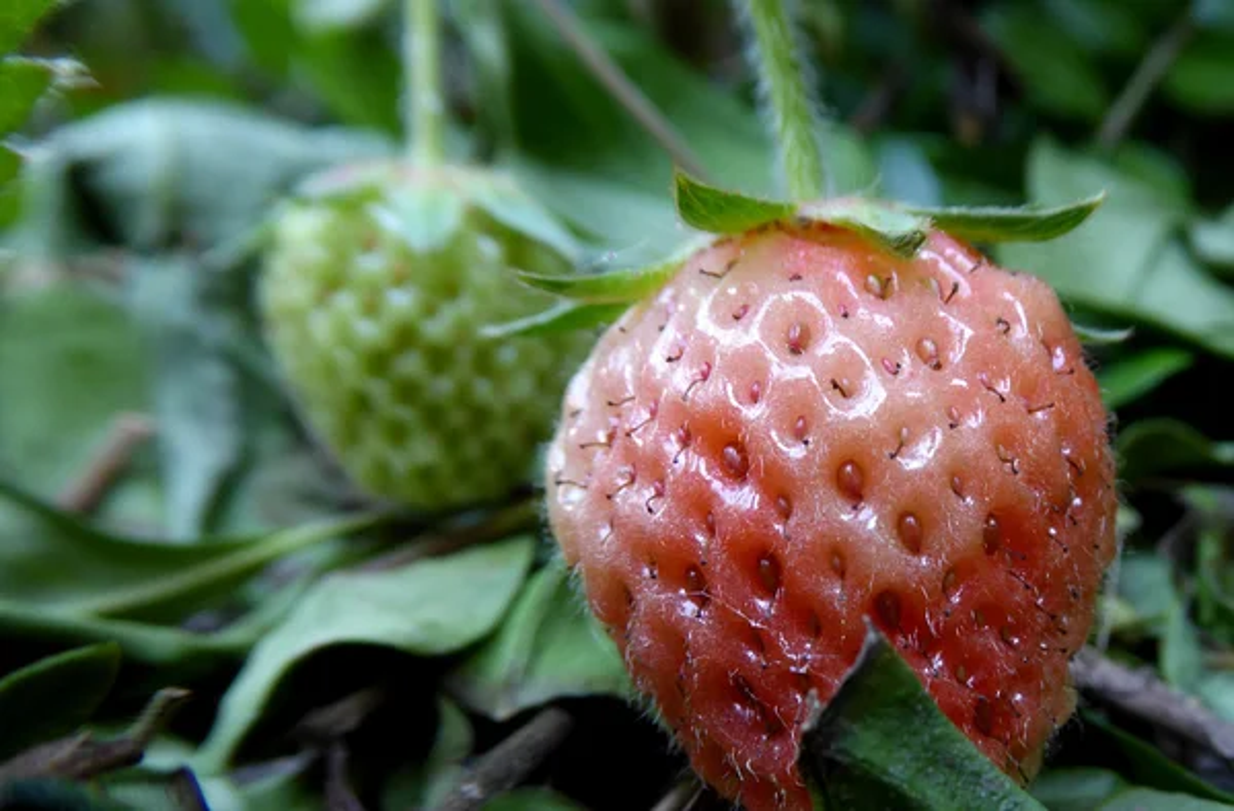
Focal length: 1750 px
The unripe green strawberry at pixel [416, 328] is roughly 1.9 centimetres across.
The physical length of the strawberry calyx at pixel [770, 213] comes to roughly 2.8 centimetres.
Of the unripe green strawberry at pixel [416, 328] and the green leaf at pixel [179, 173], the one in front from the camera's view is the unripe green strawberry.
